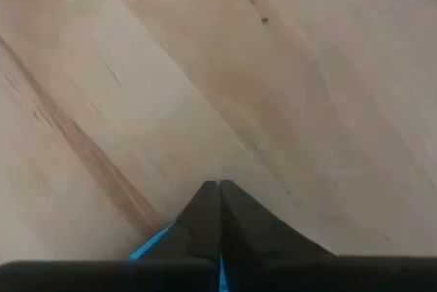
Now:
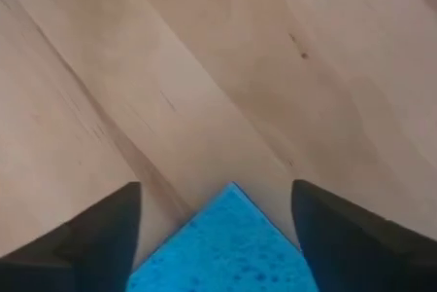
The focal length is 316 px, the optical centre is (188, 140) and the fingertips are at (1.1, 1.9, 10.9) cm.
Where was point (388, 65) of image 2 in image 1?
[358, 30]
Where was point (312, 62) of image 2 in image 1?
[275, 31]
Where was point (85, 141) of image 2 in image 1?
[25, 125]
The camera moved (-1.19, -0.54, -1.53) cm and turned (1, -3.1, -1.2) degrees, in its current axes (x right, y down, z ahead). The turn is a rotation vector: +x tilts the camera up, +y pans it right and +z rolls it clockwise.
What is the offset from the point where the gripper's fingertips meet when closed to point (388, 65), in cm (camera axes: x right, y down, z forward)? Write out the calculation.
In image 1: (358, 30)
Lens distortion: small
Without the rotation = (358, 30) rotated by (-1, 3.1, 1.2) degrees = (382, 37)
Disparity in y = 37 - 65 = -28 px
Pixels from centre = 37 - 140 = -103 px
Depth = (focal length × move down - pixels from centre × move ahead) / disparity = (316 × (-0.54) - (-103) × (-1.53)) / (-28) = (-170.64 - 157.59) / (-28) = -328.23 / (-28) = 11.7 cm
Right of the camera = (x - centre x) × depth / focal length = (388 - 188) × 11.7 / 316 = 7.4 cm
Down from the camera = (y - centre y) × depth / focal length = (65 - 140) × 11.7 / 316 = -2.8 cm
Offset = (right, down, depth) - fingertips = (7.4, -2.8, 11.7) - (1.1, 1.9, 10.9) = (6.3, -4.7, 0.8) cm
Would closing now pinch that exact spot? no
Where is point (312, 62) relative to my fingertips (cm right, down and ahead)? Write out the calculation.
In image 1: (275, 31)
Lens distortion: small
Without the rotation = (275, 31) rotated by (-1, 3.1, 1.2) degrees = (295, 37)
Disparity in y = 37 - 62 = -25 px
Pixels from centre = 37 - 140 = -103 px
Depth = (focal length × move down - pixels from centre × move ahead) / disparity = (316 × (-0.54) - (-103) × (-1.53)) / (-25) = (-170.64 - 157.59) / (-25) = -328.23 / (-25) = 13.1 cm
Right of the camera = (x - centre x) × depth / focal length = (312 - 188) × 13.1 / 316 = 5.1 cm
Down from the camera = (y - centre y) × depth / focal length = (62 - 140) × 13.1 / 316 = -3.2 cm
Offset = (right, down, depth) - fingertips = (5.1, -3.2, 13.1) - (1.1, 1.9, 10.9) = (4.0, -5.1, 2.2) cm
Would closing now pinch that exact spot? no
